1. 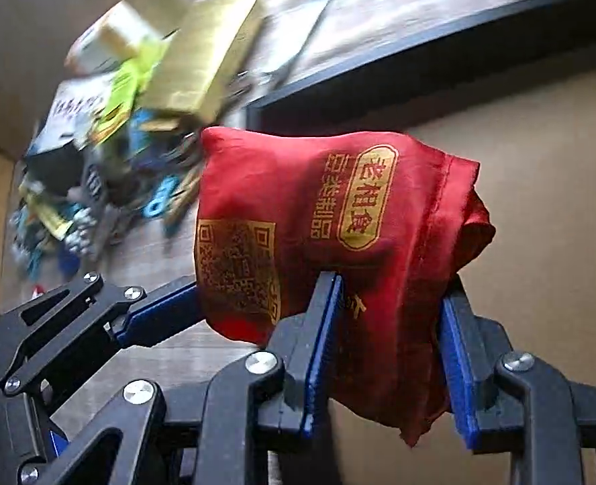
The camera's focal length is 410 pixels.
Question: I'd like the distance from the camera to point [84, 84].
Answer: Approximately 44.7 centimeters.

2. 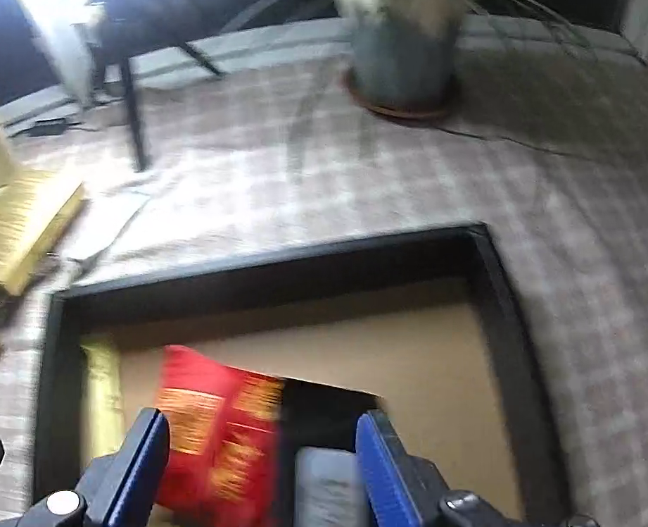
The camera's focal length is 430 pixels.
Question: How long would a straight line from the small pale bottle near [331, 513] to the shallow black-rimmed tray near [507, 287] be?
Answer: Roughly 17.1 centimeters in a straight line.

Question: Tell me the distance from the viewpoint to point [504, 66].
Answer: Roughly 48.4 centimeters.

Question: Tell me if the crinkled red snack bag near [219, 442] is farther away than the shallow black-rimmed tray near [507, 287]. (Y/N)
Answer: N

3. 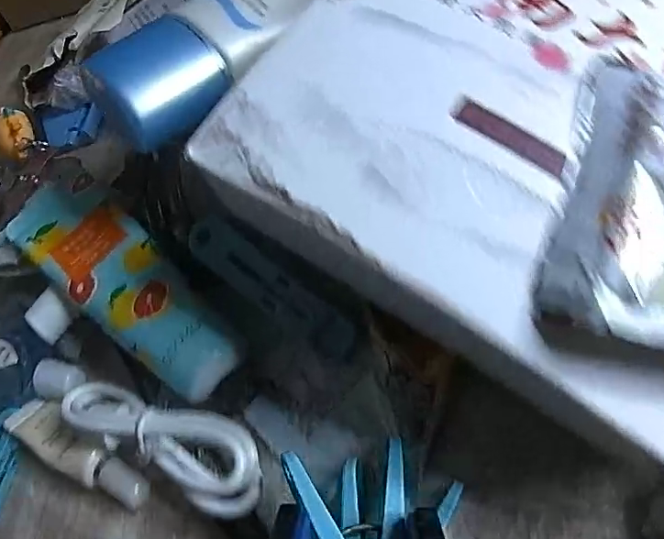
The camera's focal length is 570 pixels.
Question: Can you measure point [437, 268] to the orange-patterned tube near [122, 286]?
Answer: Estimated: 10.3 centimeters.

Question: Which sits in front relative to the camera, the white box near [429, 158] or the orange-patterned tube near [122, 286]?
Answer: Closer: the white box

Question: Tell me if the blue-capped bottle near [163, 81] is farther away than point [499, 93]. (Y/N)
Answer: Y

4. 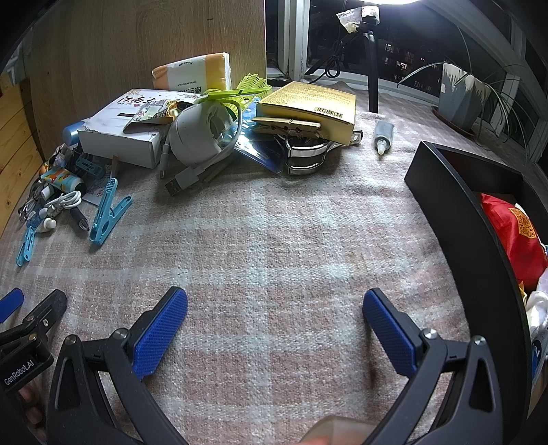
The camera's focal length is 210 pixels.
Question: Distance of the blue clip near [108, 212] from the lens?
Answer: The depth is 13.3 centimeters.

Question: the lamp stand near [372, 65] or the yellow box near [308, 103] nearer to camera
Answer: The yellow box, by the look of it.

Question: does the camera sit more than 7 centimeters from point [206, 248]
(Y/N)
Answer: Y

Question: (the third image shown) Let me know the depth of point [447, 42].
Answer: The depth is 12.3 centimeters.

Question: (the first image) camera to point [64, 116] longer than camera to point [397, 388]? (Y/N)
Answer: Y

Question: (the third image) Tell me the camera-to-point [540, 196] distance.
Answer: 11.0 centimeters.

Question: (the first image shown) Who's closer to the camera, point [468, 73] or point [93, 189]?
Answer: Point [468, 73] is closer to the camera.

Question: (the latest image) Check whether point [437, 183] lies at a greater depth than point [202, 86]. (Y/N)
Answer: N

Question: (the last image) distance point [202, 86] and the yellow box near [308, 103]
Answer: Straight line: 15.5 centimeters.

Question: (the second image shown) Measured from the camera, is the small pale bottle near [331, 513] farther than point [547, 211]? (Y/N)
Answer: N

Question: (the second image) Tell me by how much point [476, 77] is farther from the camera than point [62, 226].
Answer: Point [476, 77] sits 12.0 centimeters further back.

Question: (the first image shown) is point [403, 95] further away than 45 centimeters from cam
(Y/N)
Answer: N

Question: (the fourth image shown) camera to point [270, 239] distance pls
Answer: It's roughly 13.6 centimeters from the lens.

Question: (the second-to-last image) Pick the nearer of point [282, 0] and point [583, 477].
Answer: Point [583, 477] is in front.

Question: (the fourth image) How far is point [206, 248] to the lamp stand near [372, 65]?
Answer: Somewhere around 35.6 centimeters.

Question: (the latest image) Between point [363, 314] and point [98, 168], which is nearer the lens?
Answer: Closer: point [363, 314]

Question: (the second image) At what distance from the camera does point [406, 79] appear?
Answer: It's roughly 38.7 centimeters from the lens.

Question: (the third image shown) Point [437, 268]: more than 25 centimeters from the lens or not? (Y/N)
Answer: N

